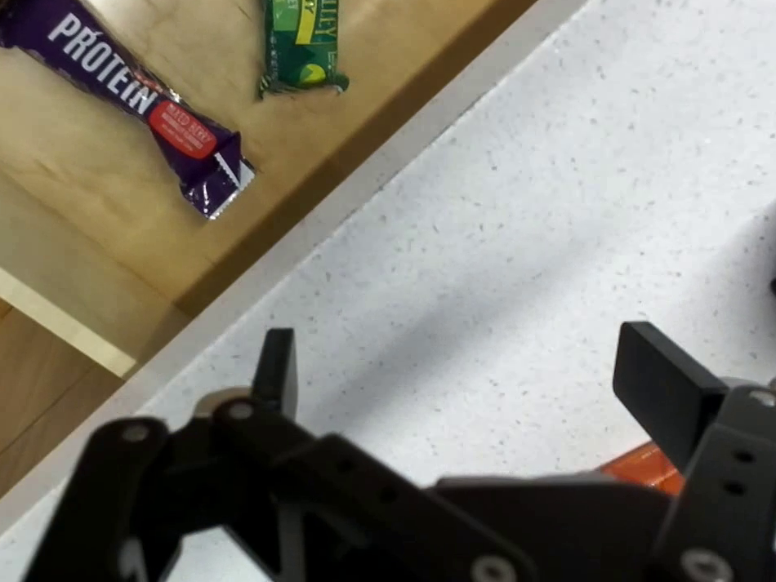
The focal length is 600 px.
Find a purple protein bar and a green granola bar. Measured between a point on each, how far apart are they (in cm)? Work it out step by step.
Purple protein bar: at (42, 24), depth ≈ 29.5 cm
Green granola bar: at (301, 21), depth ≈ 31.1 cm
Offset across the image ≈ 12.6 cm
Depth offset = 31.1 − 29.5 = 1.6 cm
Distance = √(offset across the image² + depth offset²) = √(12.6² + 1.6²) = 12.7 cm
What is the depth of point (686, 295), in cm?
27.8
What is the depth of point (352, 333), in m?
0.250
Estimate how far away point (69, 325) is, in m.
0.291
